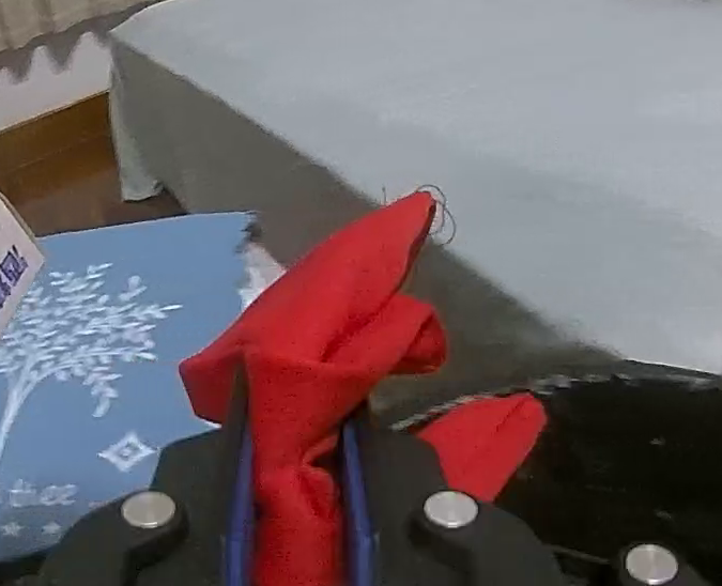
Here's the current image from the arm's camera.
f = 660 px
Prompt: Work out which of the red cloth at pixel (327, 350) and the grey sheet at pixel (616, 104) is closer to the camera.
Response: the red cloth

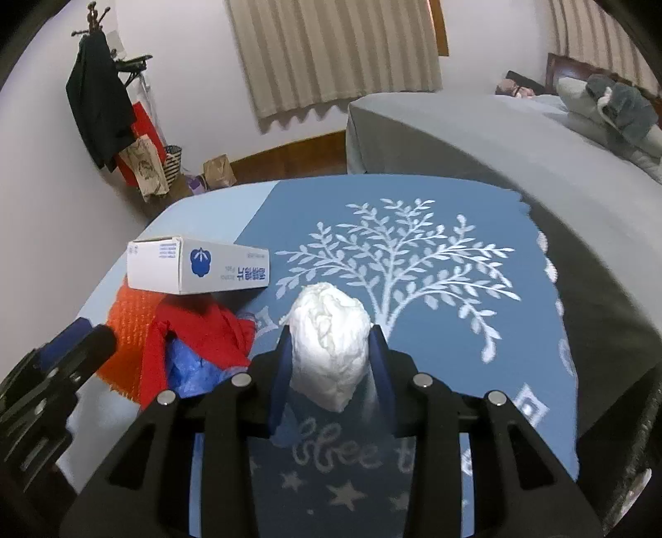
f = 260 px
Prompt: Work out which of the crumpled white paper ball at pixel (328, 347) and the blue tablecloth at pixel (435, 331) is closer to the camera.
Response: the crumpled white paper ball

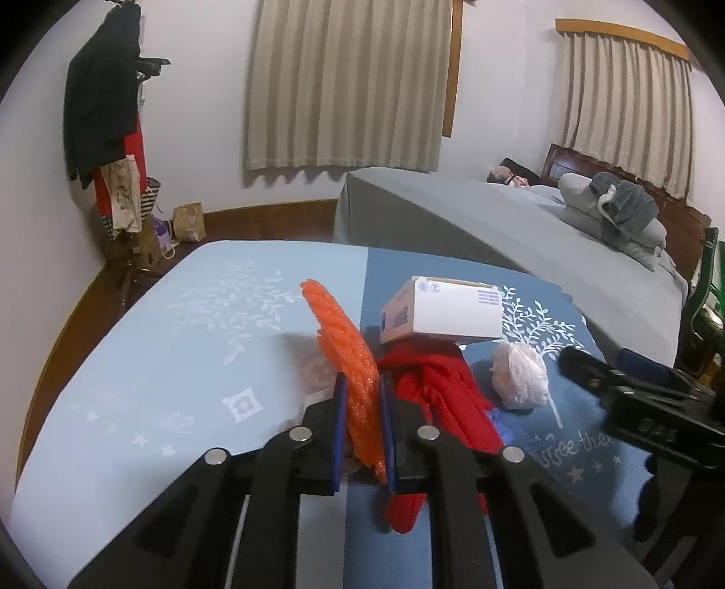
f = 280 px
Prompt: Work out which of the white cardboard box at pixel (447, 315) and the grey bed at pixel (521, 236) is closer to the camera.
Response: the white cardboard box

